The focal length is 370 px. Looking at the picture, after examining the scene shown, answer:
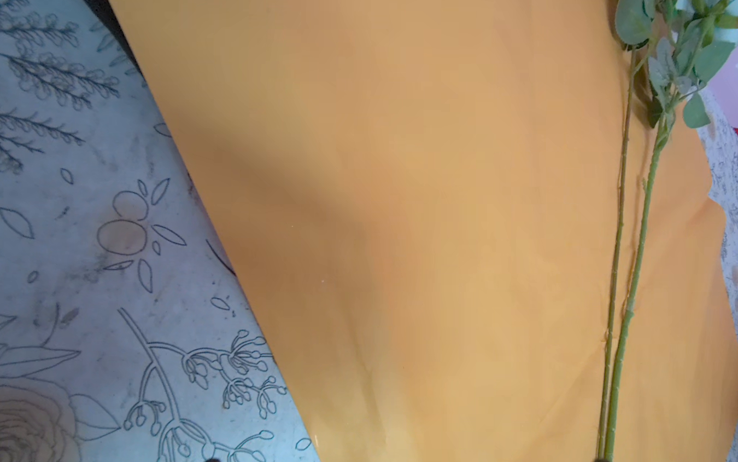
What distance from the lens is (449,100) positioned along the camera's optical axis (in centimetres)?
21.1

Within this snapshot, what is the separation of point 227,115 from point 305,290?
67mm

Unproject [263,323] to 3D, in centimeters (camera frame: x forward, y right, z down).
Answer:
(14.2, -3.9, 3.3)

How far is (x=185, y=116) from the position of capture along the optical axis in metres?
0.135

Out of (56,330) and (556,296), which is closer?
(56,330)

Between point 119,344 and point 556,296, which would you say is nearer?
point 119,344

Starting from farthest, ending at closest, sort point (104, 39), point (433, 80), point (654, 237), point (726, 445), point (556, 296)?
1. point (726, 445)
2. point (654, 237)
3. point (556, 296)
4. point (433, 80)
5. point (104, 39)

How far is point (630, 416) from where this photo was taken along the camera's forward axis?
274 millimetres

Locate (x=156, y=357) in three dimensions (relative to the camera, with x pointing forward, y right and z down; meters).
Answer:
(0.127, -0.070, 0.040)

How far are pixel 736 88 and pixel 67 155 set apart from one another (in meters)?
0.779

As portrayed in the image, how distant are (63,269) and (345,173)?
0.329ft

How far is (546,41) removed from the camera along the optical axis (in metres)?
0.273

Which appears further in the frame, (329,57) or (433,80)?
(433,80)

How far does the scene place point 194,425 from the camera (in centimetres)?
12.9

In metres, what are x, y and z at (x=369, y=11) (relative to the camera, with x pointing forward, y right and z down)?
(0.191, 0.002, -0.099)

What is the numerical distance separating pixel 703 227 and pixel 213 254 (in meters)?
0.543

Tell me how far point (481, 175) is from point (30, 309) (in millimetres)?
199

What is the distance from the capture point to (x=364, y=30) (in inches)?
7.36

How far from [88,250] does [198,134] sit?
0.157ft

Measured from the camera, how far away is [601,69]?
31.6cm

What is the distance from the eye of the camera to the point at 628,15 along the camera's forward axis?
321 mm

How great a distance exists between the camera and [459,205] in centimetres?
20.3

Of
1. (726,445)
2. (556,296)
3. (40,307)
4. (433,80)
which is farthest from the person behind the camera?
(726,445)
